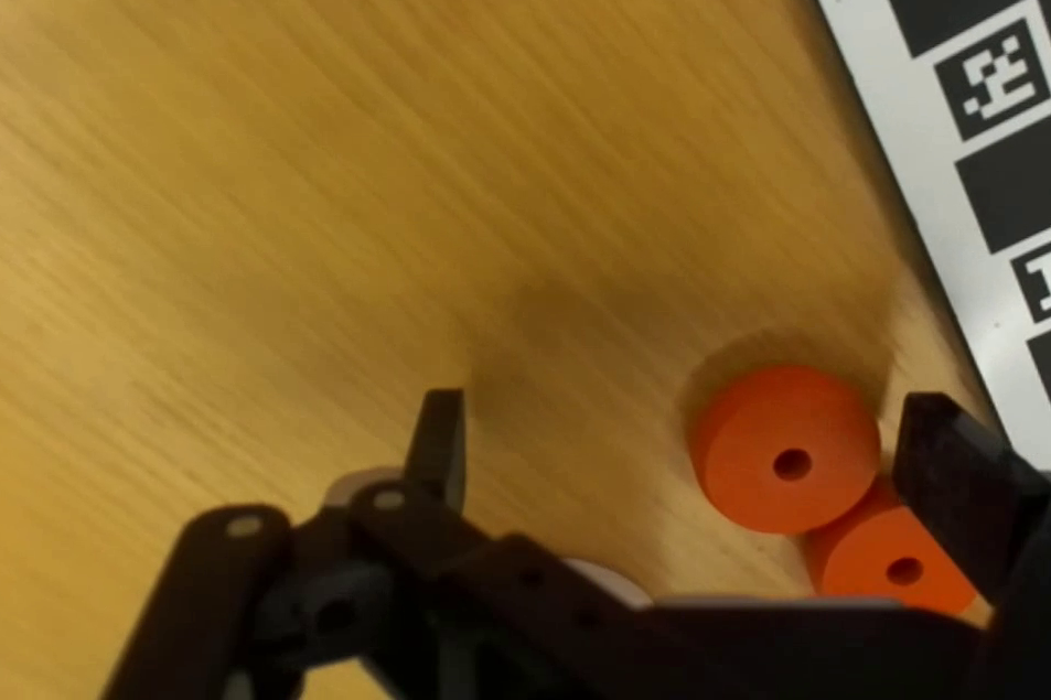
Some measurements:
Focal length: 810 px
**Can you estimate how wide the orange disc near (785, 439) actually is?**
3.6 cm

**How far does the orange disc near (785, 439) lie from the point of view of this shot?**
15.9 cm

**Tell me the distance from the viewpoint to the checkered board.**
13.0 cm

